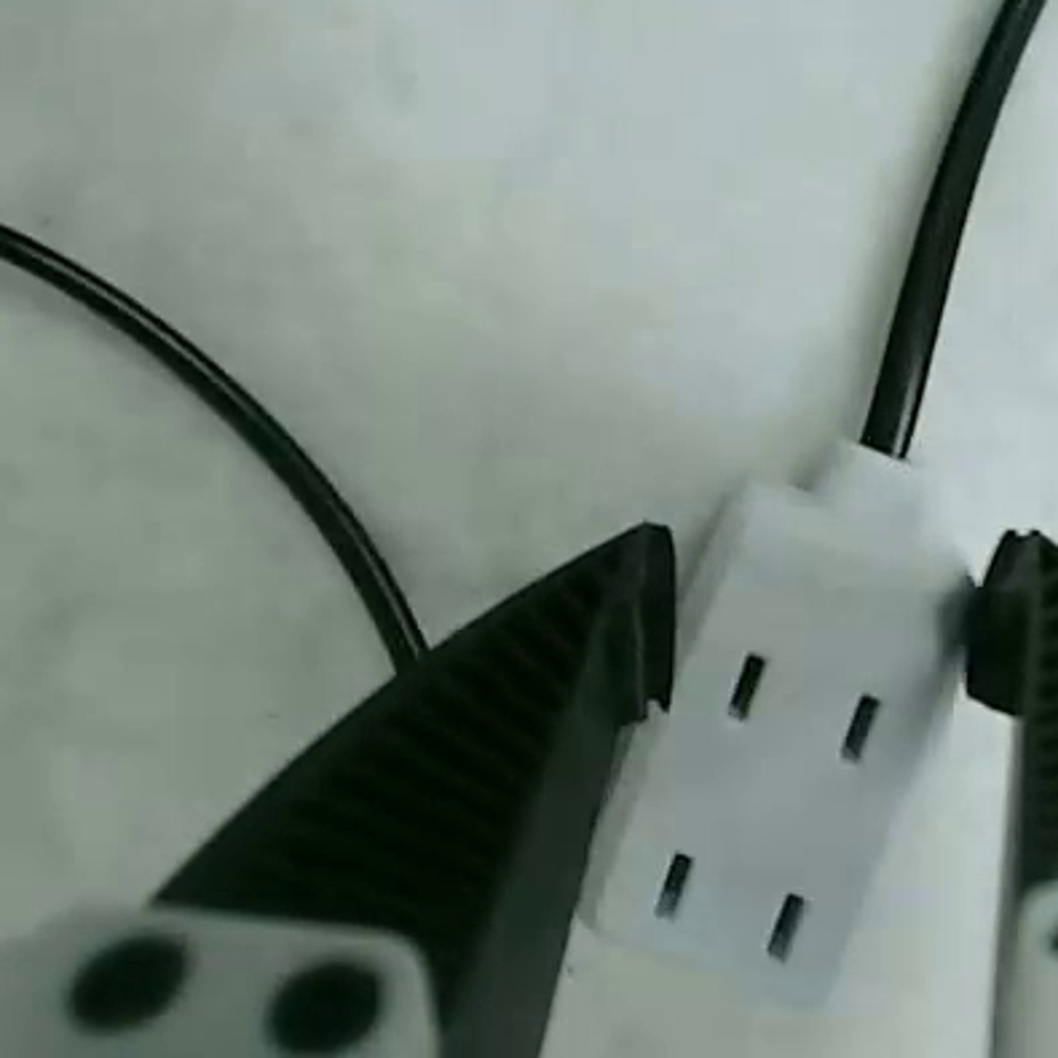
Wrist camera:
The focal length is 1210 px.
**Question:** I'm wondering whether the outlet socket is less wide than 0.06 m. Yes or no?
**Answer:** Yes.

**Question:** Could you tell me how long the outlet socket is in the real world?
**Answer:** 0.060 m.

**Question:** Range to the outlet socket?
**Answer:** 0.130 m.

